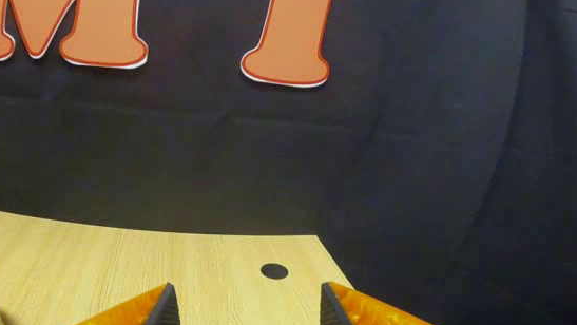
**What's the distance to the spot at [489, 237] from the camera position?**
It's roughly 69.6 centimeters from the lens.

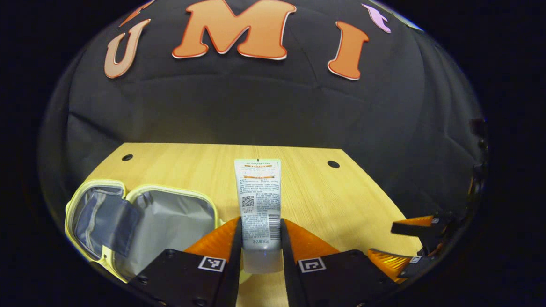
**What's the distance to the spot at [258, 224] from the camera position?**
It's roughly 12.9 centimeters from the lens.

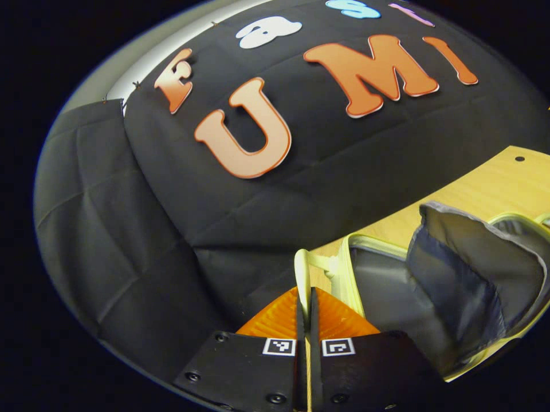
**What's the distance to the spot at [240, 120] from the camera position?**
It's roughly 54.5 centimeters from the lens.

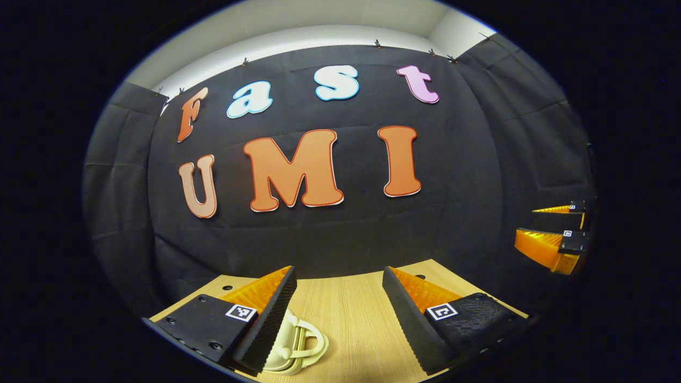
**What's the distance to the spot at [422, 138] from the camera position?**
It's roughly 65.2 centimeters from the lens.

